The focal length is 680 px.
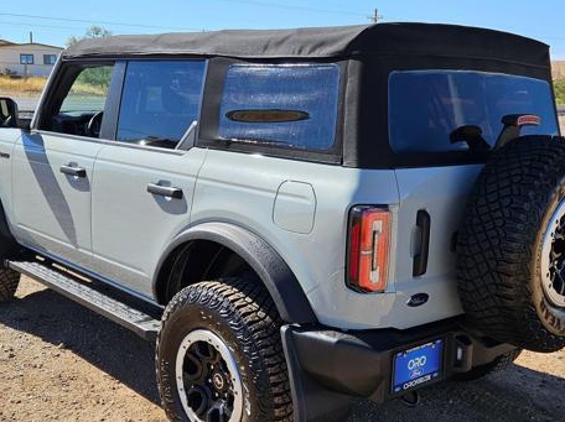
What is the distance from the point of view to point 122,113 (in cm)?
393

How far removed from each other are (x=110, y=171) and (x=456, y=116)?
1863mm

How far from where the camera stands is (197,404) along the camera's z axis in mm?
3187

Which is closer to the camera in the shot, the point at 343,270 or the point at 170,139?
the point at 343,270

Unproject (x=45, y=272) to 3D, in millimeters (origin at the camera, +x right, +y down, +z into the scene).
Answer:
(-1525, 398, 4387)

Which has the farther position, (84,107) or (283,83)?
(84,107)

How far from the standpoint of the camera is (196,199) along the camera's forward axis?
3.17 meters

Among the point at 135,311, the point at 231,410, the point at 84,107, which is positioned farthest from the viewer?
the point at 84,107

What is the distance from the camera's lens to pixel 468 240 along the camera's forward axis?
8.72 feet

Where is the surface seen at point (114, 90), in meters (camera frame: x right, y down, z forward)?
(-0.99, -0.71, 4.03)

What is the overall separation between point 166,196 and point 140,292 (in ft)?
2.27

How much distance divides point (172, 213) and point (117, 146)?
72 centimetres

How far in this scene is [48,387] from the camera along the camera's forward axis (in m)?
3.97

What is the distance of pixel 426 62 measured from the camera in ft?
9.33

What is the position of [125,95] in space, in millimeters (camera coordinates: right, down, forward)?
(-903, -664, 3948)

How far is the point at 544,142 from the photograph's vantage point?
273cm

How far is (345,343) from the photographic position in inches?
100

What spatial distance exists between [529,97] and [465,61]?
638mm

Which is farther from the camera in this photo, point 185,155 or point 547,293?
point 185,155

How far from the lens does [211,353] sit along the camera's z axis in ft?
10.0

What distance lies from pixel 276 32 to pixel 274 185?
74 cm

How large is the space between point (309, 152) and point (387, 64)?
46 centimetres

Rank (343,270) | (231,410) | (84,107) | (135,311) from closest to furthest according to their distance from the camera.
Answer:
(343,270) → (231,410) → (135,311) → (84,107)
